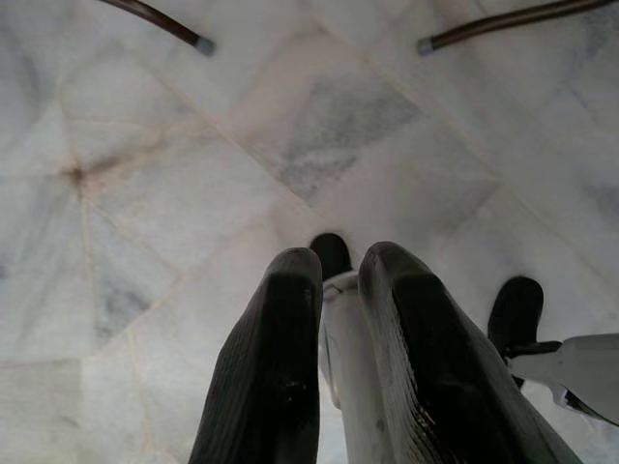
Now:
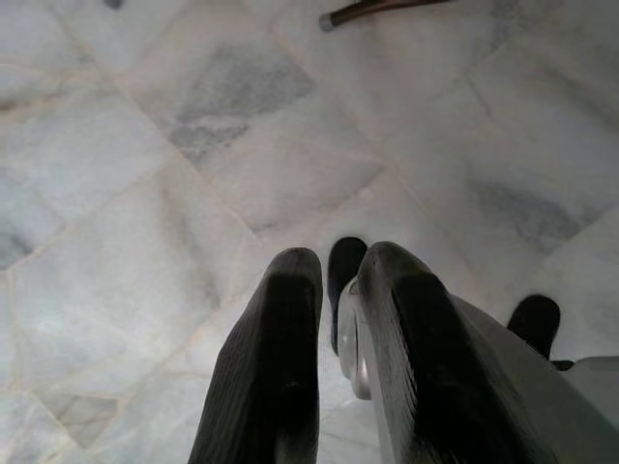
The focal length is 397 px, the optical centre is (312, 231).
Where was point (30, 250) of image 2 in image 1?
[147, 306]
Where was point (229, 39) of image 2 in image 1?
[327, 73]
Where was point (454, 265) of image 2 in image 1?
[581, 274]
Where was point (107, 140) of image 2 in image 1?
[214, 186]
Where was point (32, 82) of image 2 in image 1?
[132, 137]
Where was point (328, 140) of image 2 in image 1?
[438, 163]
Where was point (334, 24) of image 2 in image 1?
[433, 48]
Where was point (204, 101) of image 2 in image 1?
[308, 137]
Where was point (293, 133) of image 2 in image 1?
[402, 160]
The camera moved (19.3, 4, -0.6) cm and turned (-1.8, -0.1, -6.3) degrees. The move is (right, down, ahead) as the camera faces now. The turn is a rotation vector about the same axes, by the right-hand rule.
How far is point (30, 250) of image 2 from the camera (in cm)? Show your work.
Same point in image 1: (147, 306)
Lens distortion: small
Without the rotation = (147, 306) rotated by (1.8, 0.1, 6.3) degrees = (142, 275)
Parallax in x = 142 - 30 = 112 px
Pixels from centre = 142 - 312 = -170 px
Depth = (focal length · move right - pixels from centre · move ahead) / parallax = (397 · 19.3 - (-170) · (-0.6)) / 112 = (7662.1 - 102) / 112 = 7560.1 / 112 = 67.5 cm
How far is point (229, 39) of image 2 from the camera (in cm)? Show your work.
Same point in image 1: (327, 73)
Lens distortion: small
Without the rotation = (327, 73) rotated by (1.8, 0.1, 6.3) degrees = (346, 61)
Parallax in x = 346 - 229 = 117 px
Pixels from centre = 346 - 312 = 34 px
Depth = (focal length · move right - pixels from centre · move ahead) / parallax = (397 · 19.3 - 34 · (-0.6)) / 117 = (7662.1 - (-20.4)) / 117 = 7682.5 / 117 = 65.7 cm
